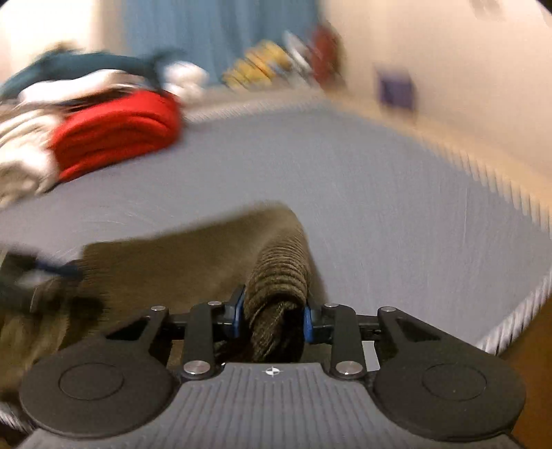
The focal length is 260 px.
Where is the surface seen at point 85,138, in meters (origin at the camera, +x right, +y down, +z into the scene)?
(-0.801, -0.391, 0.801)

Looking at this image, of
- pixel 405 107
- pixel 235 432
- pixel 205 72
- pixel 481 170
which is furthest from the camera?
pixel 205 72

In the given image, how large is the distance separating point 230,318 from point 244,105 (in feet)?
5.422

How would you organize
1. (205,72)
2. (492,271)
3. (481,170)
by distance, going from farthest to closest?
(205,72) → (481,170) → (492,271)

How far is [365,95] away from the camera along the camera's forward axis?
5.270ft

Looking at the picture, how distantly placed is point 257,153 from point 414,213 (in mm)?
534

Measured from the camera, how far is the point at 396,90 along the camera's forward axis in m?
1.266

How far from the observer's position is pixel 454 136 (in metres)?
1.102

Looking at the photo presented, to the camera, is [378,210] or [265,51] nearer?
[378,210]

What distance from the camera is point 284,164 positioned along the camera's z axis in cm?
70.9

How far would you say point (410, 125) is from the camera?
0.927 meters

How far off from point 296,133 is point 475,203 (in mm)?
714

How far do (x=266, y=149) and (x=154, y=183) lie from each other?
379mm

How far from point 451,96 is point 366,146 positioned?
81.5 cm

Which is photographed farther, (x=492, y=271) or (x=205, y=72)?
(x=205, y=72)

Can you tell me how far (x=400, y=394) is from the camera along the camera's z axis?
0.147ft

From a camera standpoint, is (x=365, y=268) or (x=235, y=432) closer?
(x=235, y=432)

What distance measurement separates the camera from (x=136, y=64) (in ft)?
2.989

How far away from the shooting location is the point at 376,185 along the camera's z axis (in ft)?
1.889

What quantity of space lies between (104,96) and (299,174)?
0.991 meters

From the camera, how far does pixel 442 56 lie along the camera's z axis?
0.954m

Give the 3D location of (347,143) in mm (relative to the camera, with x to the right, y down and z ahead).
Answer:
(246, -310, 841)

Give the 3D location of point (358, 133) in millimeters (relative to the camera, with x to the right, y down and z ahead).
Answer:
(321, -390, 936)
